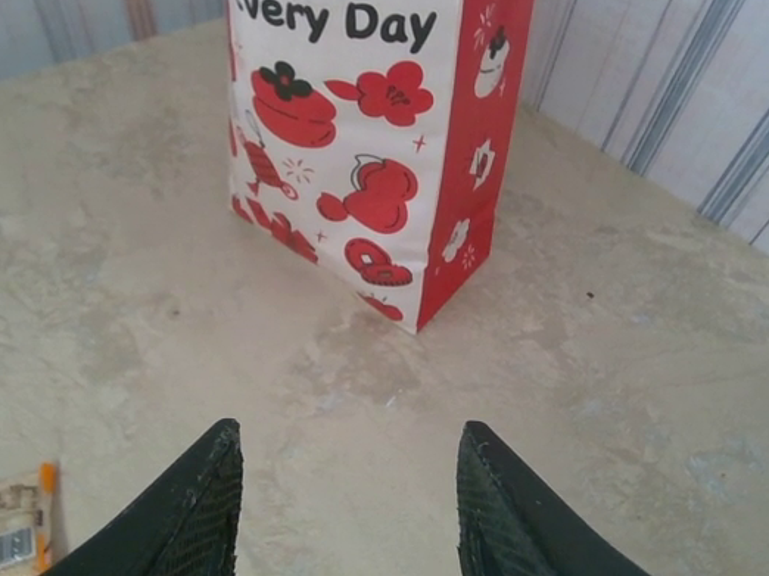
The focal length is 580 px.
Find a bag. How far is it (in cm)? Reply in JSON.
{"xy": [374, 89], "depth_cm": 30.0}
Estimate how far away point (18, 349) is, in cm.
42.1
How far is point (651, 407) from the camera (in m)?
0.407
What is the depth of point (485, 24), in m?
0.288
